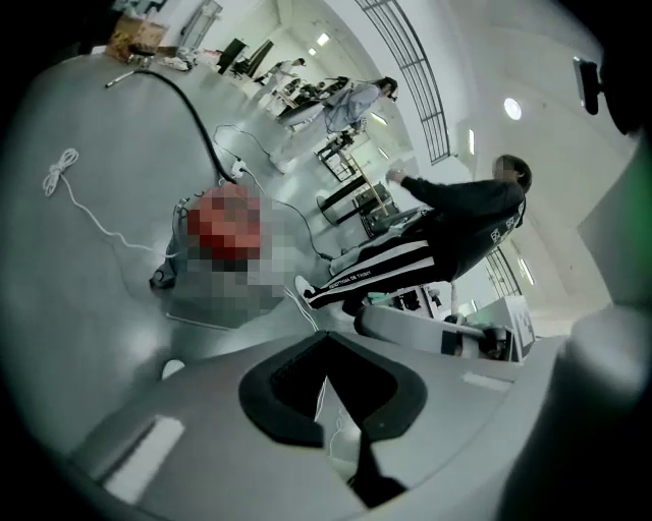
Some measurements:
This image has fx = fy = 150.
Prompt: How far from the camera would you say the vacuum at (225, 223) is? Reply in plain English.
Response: Roughly 13.5 inches from the viewpoint.

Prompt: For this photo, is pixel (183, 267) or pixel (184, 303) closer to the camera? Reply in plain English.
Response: Pixel (183, 267) is nearer the lens.

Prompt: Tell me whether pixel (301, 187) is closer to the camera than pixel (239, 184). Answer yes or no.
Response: No

